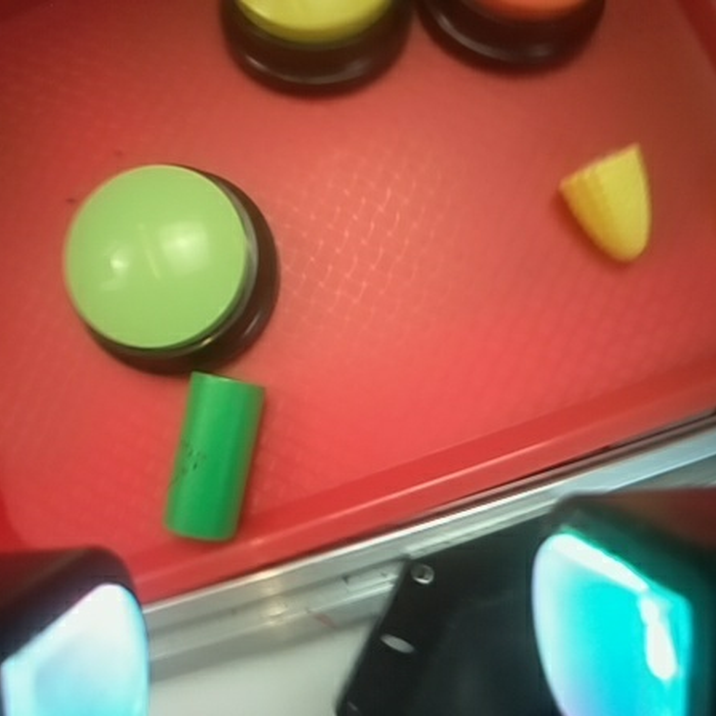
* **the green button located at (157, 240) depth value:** 198 mm
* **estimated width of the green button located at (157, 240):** 73 mm
